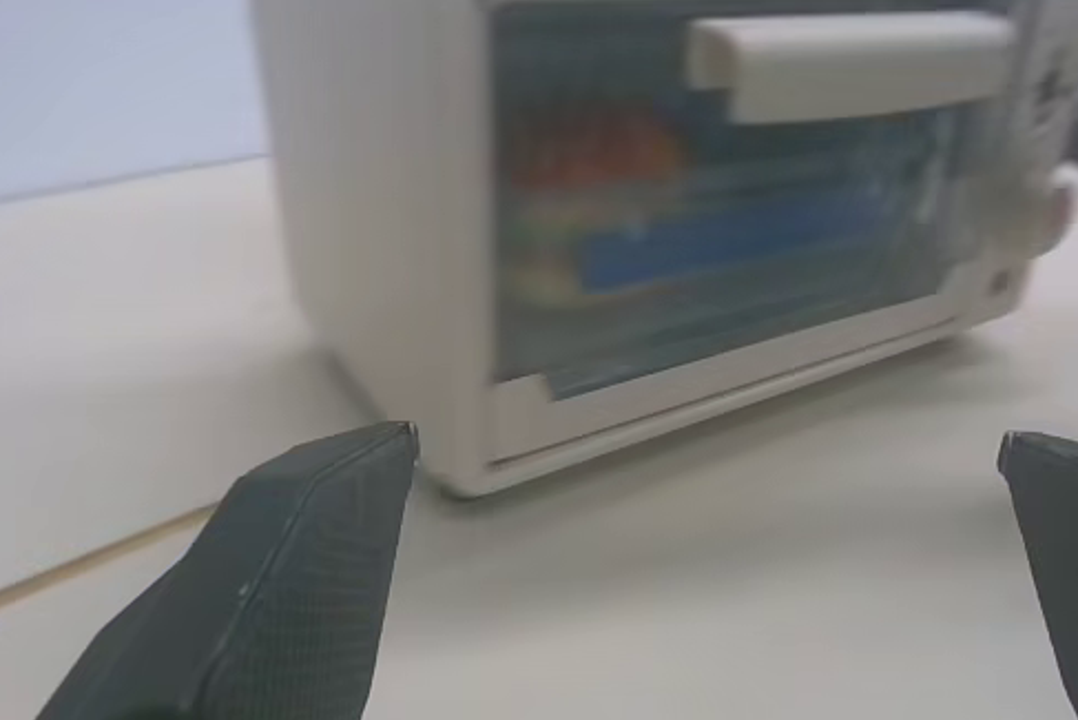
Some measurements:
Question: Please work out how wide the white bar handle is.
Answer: Approx. 29 mm

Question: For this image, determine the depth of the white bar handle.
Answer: Approx. 263 mm

